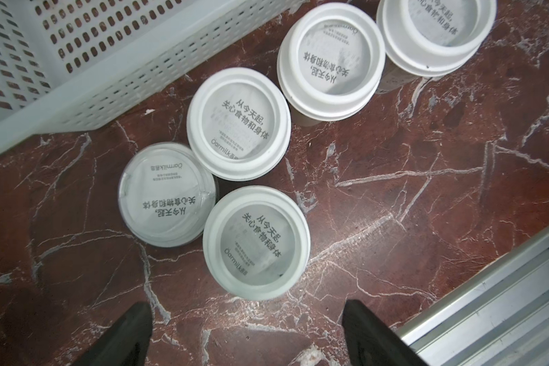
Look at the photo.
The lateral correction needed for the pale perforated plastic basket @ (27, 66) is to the left.
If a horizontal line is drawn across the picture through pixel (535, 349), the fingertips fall above it.
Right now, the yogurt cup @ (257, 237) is 6.3 cm from the gripper tips.
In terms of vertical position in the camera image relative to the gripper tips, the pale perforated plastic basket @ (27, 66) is further up.
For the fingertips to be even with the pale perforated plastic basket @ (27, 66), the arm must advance 16.1 cm.
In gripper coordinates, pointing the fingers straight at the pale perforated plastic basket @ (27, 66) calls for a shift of 19.3 cm left and 8.0 cm up.
